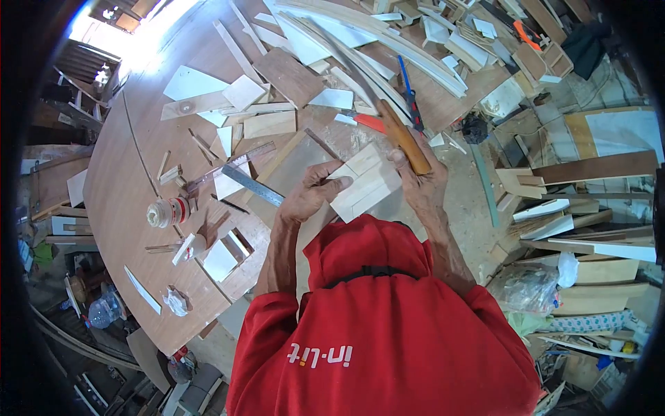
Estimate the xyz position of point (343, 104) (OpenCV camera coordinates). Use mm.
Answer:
(-2, -275, 481)

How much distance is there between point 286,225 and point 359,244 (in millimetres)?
176

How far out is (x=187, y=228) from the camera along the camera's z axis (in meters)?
0.55

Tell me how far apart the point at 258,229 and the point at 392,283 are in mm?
381

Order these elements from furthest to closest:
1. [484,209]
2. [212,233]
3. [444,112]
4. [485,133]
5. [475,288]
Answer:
[484,209]
[485,133]
[212,233]
[444,112]
[475,288]

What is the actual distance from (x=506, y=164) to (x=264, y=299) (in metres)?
1.74

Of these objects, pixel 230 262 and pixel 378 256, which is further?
pixel 230 262

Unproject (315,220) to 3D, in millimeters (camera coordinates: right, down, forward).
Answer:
(-71, 13, 523)

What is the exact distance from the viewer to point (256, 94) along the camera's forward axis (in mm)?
455

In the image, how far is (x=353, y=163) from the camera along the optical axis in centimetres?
33.8

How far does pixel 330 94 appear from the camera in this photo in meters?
0.48

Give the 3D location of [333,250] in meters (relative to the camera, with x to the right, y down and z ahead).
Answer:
(-0.025, 0.078, 0.471)

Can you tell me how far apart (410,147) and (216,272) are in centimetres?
58.3

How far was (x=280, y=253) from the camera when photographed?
1.145 ft

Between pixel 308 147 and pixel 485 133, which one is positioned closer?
pixel 308 147

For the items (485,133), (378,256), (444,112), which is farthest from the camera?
(485,133)

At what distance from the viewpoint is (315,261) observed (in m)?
0.47

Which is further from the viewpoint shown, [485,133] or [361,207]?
[485,133]

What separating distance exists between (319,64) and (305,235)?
46.5 centimetres

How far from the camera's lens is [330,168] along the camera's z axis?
1.122 feet

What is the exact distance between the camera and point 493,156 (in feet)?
4.04

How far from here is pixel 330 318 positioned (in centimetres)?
23.5

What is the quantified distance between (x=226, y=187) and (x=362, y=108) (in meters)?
0.41
